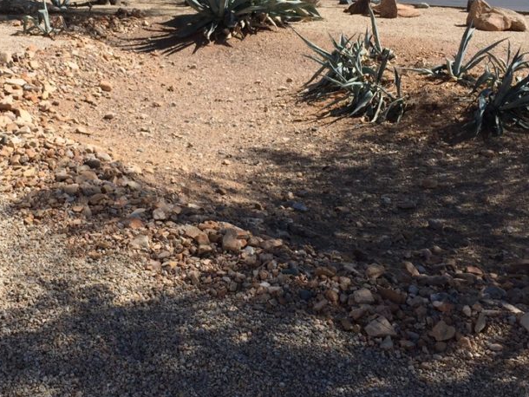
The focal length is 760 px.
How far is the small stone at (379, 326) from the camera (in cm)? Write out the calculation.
Edges: (364, 328), (394, 328)
Physical span ≈ 13.6 cm
Apparent span = 394 - 364 = 30 px
Depth = focal length * physical span / apparent span = 760 * 13.6 / 30 = 344.5 cm
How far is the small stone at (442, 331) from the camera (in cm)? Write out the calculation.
Edges: (432, 327), (453, 338)
Physical span ≈ 10.5 cm
Apparent span = sqrt((453 - 432)^2 + (338 - 327)^2) = 24 px
Depth = focal length * physical span / apparent span = 760 * 10.5 / 24 = 332.5 cm
